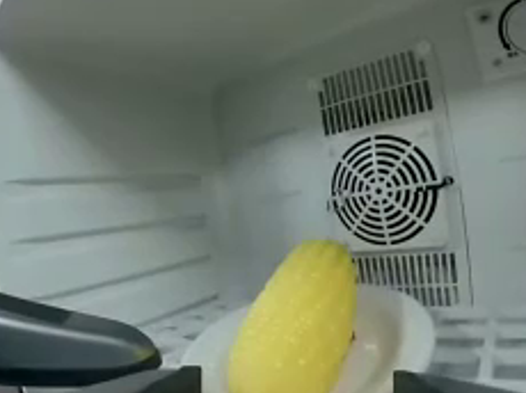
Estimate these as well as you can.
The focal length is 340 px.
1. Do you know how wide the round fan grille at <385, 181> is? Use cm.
7.9 centimeters.
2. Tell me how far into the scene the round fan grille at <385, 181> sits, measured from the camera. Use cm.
24.7 centimeters.
